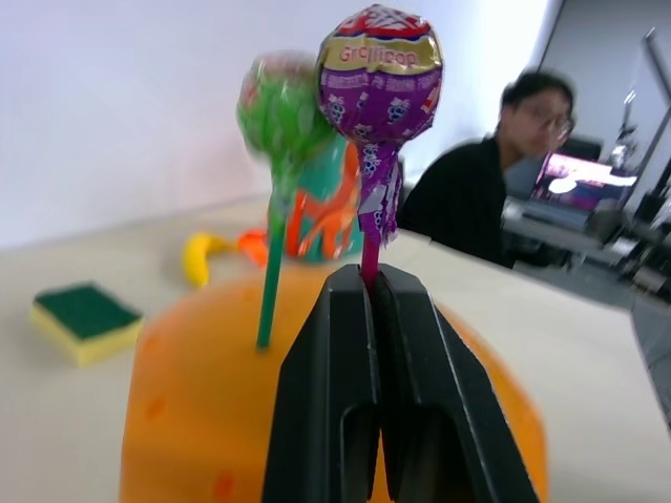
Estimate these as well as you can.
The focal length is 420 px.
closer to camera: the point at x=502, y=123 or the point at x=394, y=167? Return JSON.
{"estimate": "point at x=394, y=167"}
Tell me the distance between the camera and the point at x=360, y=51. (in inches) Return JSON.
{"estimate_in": 3.8}
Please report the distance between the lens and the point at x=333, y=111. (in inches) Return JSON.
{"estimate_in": 4.0}
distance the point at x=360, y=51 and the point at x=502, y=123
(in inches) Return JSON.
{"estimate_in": 46.2}
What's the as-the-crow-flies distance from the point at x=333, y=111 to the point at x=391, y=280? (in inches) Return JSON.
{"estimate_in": 1.8}
